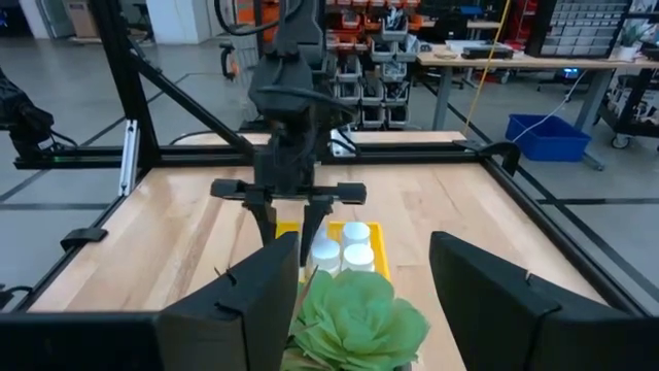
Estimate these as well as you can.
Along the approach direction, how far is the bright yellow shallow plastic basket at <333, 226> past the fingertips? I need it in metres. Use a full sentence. The bright yellow shallow plastic basket at <333, 226> lies ahead of the gripper tips, along the gripper axis, by 0.332 metres.
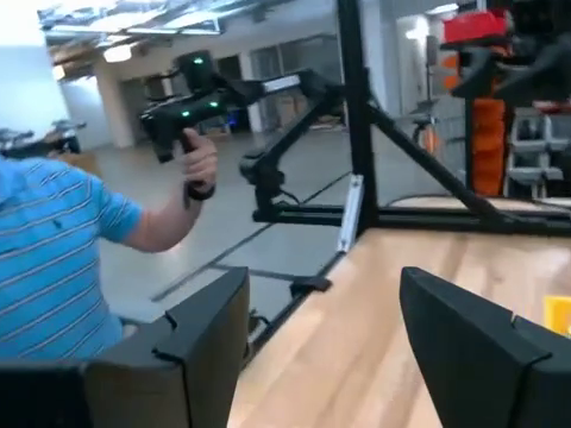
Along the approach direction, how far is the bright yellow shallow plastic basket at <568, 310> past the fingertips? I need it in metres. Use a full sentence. The bright yellow shallow plastic basket at <568, 310> lies ahead of the gripper tips, along the gripper axis, by 0.209 metres.
